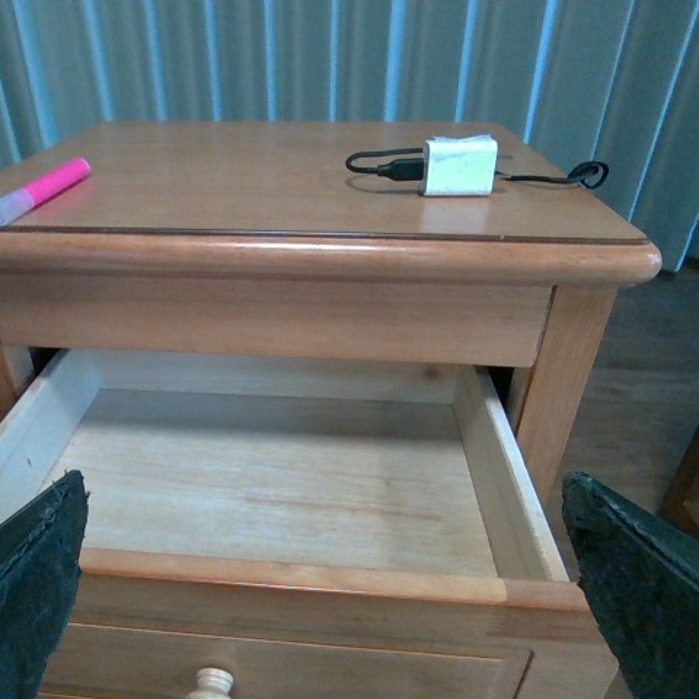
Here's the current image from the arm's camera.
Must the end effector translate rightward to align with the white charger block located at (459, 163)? Yes.
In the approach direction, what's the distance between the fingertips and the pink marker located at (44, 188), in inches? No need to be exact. 13 in.
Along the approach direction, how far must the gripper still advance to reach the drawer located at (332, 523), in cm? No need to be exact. 22 cm.
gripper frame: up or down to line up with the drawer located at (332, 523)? Down.
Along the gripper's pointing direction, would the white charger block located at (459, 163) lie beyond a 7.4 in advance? Yes.
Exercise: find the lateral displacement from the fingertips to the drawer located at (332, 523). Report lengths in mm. 38 mm to the right.
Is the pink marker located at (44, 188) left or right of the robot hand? Left.
